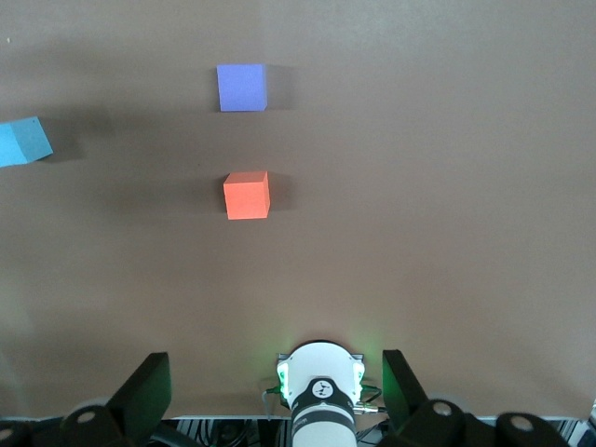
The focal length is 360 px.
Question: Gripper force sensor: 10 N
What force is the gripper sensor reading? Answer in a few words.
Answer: 10 N

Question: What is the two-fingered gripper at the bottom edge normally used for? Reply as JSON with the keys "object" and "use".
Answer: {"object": "gripper", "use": "grasping and moving objects"}

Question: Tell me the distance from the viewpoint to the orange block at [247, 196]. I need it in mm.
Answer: 557 mm.

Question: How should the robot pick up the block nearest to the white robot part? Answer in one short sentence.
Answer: Line the fingers up with two opposite sides of the block and close them gently before lifting.

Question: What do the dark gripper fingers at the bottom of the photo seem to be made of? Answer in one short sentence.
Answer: They seem to be made of black plastic or dark-coated metal.

